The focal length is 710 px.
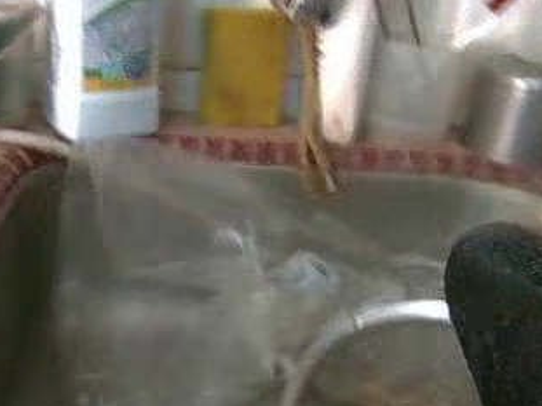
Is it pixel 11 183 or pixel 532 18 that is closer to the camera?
pixel 11 183

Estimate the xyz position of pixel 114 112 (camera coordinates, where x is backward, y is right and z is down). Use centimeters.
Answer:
(-49.5, -11.3, -6.5)

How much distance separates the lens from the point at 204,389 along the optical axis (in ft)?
1.508

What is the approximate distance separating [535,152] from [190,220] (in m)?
0.261

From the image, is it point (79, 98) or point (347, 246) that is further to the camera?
point (347, 246)

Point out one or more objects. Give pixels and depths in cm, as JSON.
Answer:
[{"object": "yellow sponge", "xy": [246, 63], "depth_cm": 55.2}]

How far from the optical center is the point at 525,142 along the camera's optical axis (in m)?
0.552

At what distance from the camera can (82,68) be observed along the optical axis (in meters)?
0.470

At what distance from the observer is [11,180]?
0.445 metres

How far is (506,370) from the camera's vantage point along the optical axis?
0.292 feet

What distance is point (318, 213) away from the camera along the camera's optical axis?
542 mm

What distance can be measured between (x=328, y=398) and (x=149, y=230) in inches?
6.44

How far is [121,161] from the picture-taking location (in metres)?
0.485

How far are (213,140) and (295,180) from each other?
69 millimetres

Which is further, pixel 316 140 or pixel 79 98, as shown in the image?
pixel 316 140

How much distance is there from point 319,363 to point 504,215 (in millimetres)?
187

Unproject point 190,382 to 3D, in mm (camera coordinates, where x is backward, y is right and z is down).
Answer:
(-463, -54, 119)

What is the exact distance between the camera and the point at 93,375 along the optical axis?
1.456 ft
